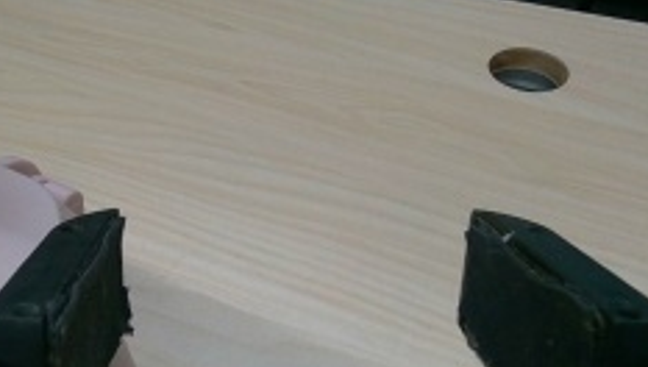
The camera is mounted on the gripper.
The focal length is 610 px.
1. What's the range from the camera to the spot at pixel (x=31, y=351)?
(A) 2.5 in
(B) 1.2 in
A
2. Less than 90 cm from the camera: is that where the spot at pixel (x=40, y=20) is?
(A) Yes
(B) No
A
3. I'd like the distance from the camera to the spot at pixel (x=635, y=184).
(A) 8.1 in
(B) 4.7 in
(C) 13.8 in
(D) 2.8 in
C
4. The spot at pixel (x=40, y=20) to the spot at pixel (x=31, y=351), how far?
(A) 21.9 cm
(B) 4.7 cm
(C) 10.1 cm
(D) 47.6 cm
D
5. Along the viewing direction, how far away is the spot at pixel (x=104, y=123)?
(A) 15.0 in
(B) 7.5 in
A
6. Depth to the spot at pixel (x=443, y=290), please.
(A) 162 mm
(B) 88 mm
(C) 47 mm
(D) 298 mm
D
